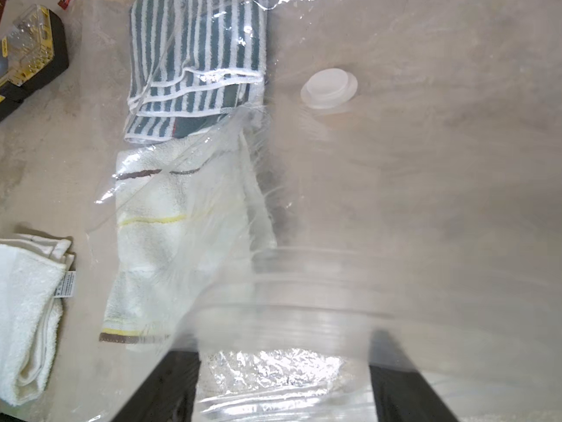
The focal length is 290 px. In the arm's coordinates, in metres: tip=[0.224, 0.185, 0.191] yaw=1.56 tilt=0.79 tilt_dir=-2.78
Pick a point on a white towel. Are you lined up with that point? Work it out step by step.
White towel: pixel (11, 310)
Going straight down, the gripper lands at: (353, 297)
Offset right in the picture ≈ -0.408 m
Offset up in the picture ≈ -0.028 m
Picture right, in the arm's axes = (cos(yaw), sin(yaw)) = (cos(1.56), sin(1.56)) = (0.011, 1.000)
Picture up, in the arm's axes = (-sin(yaw), cos(yaw)) = (-1.000, 0.011)
Move = offset right × picture right + offset up × picture up = -0.408 × (0.011, 1.000) + (-0.028) × (-1.000, 0.011) = (0.024, -0.408) m
Goal = tip + move = (0.224, 0.185) + (0.024, -0.408) = (0.248, -0.223) m
Length of the move = √(0.024² + (-0.408)²) = 0.409 m
Lined up (within 0.02 m)? 0.409 ≥ 0.02, so no
